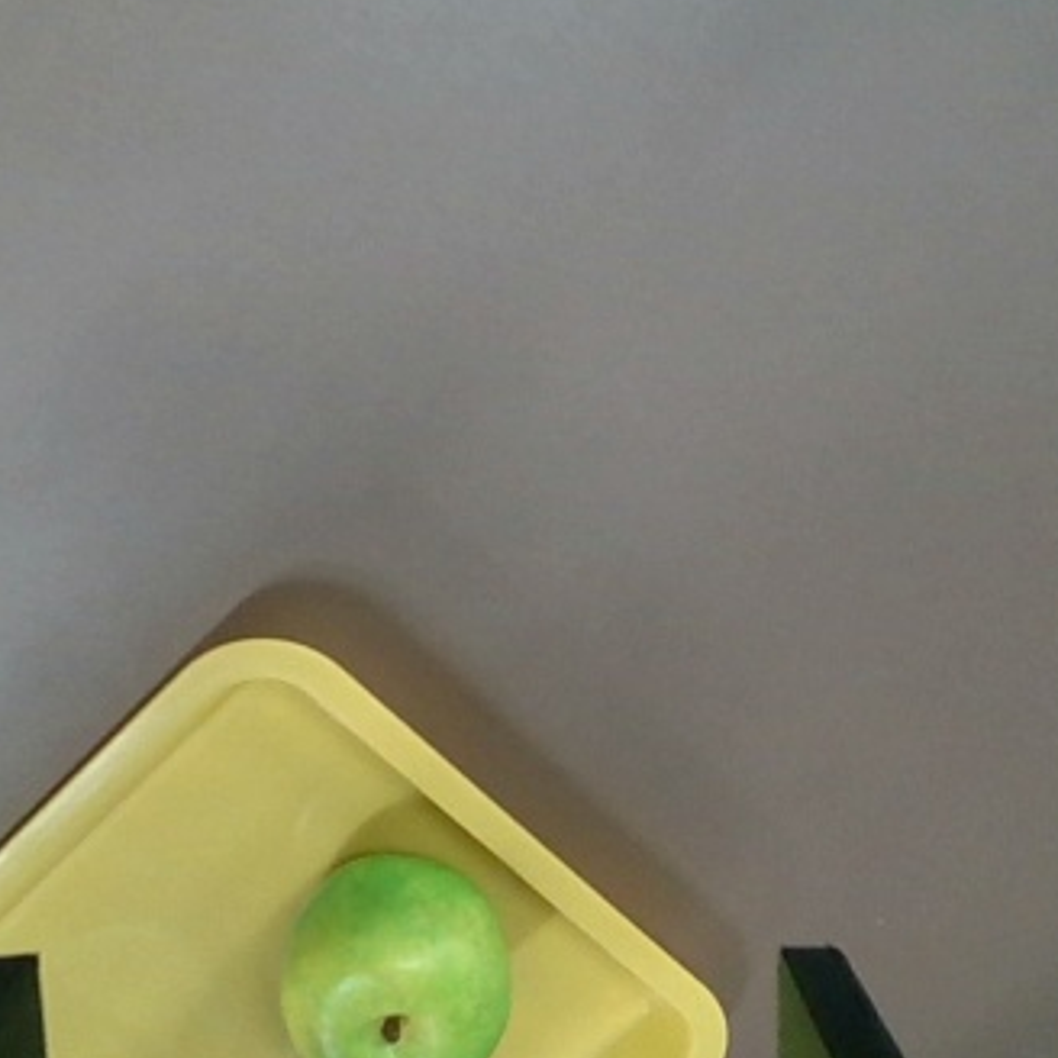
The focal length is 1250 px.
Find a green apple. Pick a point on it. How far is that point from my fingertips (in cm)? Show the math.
Where the fingertips would meet: pixel (412, 975), depth ≈ 16.4 cm
Green apple: pixel (398, 959), depth ≈ 40.9 cm
Forward = object depth - fingertip depth = 40.9 - 16.4 = 24.5 cm
Right of the fingertips ≈ -2.1 cm
Down from the fingertips ≈ 8.4 cm
Total distance = sqrt(forward^2 + right^2 + down^2) = sqrt(24.5^2 + (-2.1)^2 + 8.4^2) = 26.0 cm
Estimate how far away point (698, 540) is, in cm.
44.9
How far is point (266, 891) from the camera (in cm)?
47.1
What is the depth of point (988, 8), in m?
0.401
